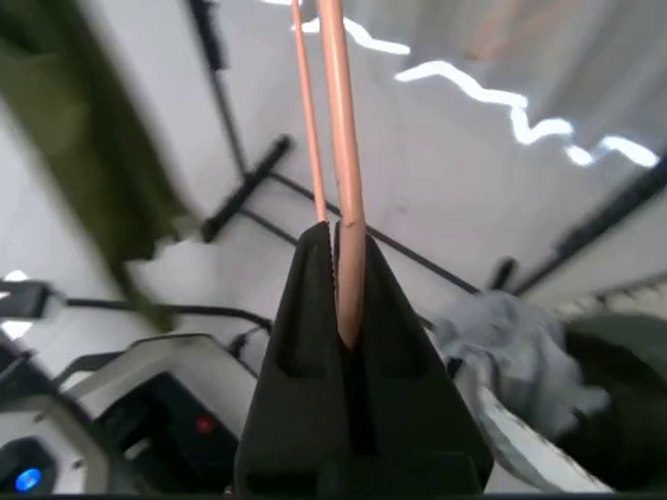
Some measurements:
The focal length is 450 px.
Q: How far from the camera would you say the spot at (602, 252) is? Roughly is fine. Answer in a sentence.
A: From the lens, the spot at (602, 252) is about 1.2 m away.
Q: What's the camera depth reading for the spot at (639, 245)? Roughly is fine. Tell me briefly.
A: The depth of the spot at (639, 245) is 1.2 m.
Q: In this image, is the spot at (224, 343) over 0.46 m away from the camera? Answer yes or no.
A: Yes
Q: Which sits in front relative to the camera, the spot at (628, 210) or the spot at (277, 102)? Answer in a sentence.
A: Of the spot at (628, 210) and the spot at (277, 102), the lower depth value goes to the spot at (628, 210).
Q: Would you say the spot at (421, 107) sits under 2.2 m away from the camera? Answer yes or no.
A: Yes
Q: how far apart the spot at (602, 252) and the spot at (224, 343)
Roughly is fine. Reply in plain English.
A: Straight-line distance, the spot at (602, 252) to the spot at (224, 343): 1.0 m.
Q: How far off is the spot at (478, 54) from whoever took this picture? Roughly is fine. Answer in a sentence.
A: The camera sees the spot at (478, 54) at a depth of 1.3 m.
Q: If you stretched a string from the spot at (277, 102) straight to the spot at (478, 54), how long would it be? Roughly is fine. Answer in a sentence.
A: distance from the spot at (277, 102) to the spot at (478, 54) is roughly 0.6 m
